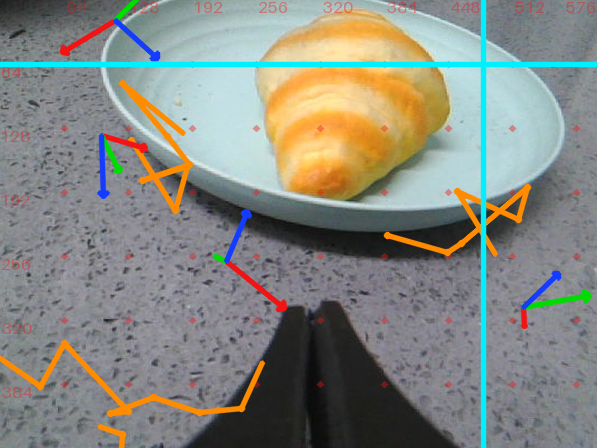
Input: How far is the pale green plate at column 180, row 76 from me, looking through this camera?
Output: Around 265 mm.
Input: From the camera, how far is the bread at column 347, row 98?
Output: 206 mm from the camera.
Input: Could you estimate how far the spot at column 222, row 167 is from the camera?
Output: About 220 mm.
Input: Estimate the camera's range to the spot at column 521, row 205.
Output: 230 mm, roughly.
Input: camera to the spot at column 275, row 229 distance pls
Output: 200 mm.
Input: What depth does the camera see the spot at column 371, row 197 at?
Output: It's 219 mm away.
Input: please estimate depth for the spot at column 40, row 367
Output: It's 149 mm away.
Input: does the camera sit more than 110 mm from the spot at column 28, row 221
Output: Yes.
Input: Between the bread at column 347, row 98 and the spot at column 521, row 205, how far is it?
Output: Around 90 mm, point to point.
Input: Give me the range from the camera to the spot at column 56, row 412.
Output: Roughly 140 mm.
